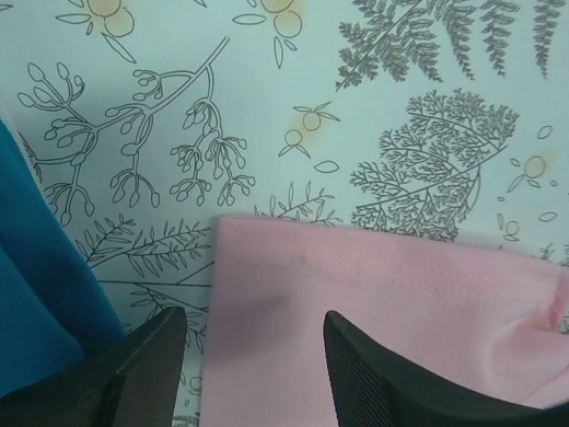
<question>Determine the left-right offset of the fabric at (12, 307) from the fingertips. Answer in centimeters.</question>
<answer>6.0 centimeters to the left</answer>
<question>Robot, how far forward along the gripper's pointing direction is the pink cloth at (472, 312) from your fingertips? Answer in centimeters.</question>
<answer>2.2 centimeters</answer>
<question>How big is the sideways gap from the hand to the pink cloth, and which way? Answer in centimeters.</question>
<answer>9.5 centimeters to the right</answer>
